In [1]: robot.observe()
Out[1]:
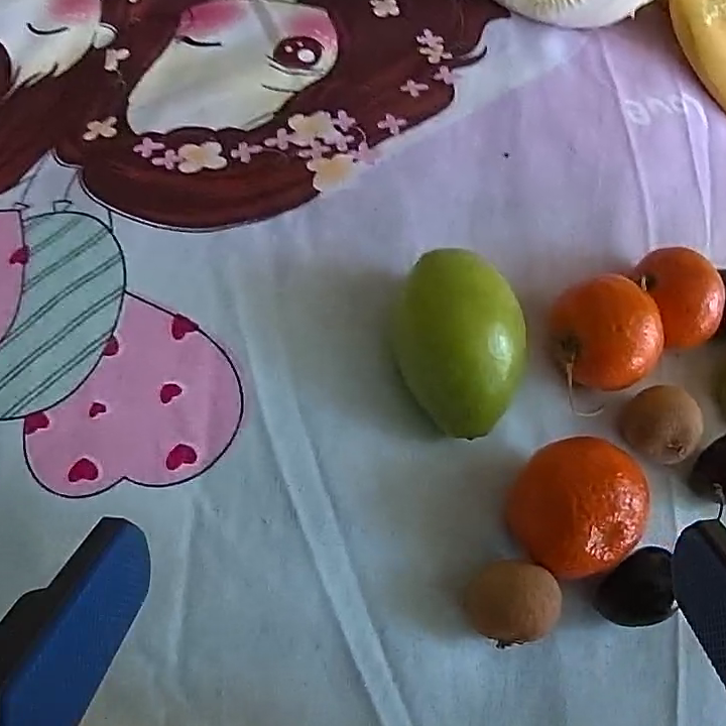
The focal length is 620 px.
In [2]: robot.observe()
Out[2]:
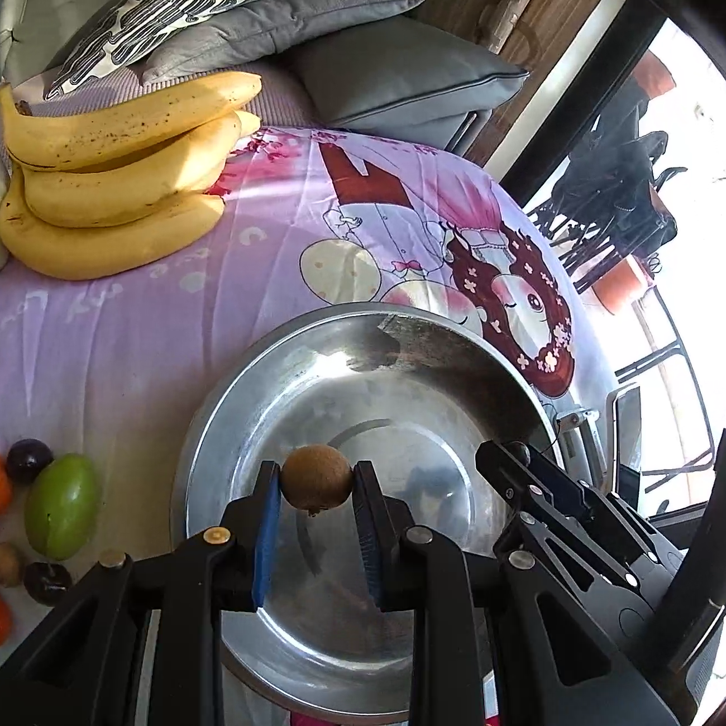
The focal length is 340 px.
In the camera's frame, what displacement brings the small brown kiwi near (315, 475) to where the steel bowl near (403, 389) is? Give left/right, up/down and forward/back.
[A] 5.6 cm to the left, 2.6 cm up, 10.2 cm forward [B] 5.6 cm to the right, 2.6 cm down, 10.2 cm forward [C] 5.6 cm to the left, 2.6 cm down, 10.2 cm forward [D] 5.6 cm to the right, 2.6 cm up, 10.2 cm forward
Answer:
[D] 5.6 cm to the right, 2.6 cm up, 10.2 cm forward
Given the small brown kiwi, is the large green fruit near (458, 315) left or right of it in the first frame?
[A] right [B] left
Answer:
[B] left
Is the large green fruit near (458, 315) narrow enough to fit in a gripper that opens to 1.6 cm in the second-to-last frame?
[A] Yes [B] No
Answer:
[B] No
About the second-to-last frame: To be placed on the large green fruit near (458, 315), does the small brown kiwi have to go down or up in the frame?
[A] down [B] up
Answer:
[B] up
